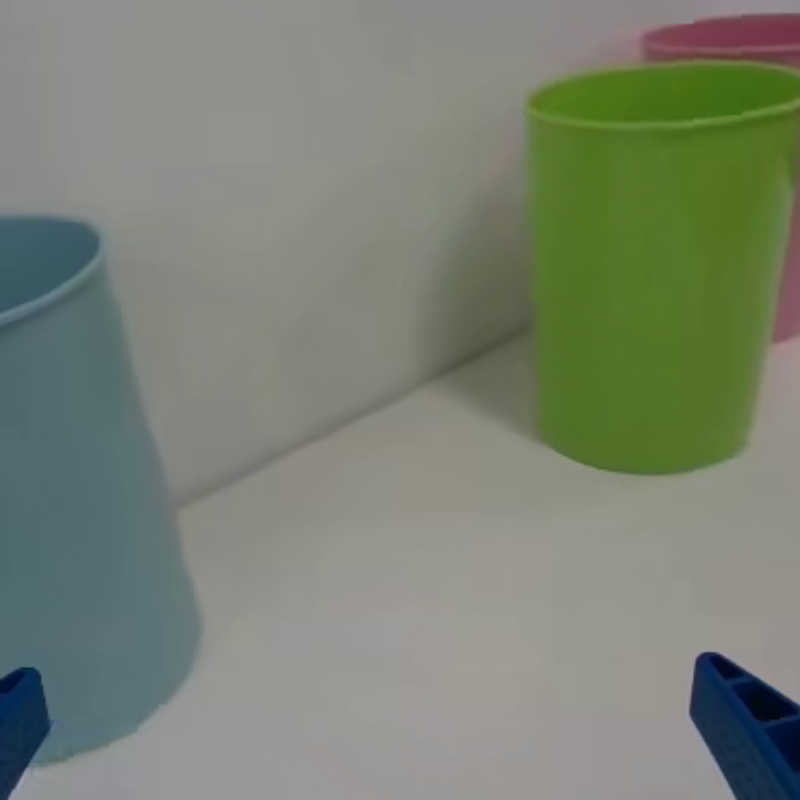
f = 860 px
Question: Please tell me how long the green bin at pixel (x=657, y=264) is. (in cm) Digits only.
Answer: 27.1

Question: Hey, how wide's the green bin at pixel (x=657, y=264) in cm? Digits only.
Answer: 14.8

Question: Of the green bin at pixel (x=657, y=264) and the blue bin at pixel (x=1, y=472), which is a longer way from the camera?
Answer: green bin

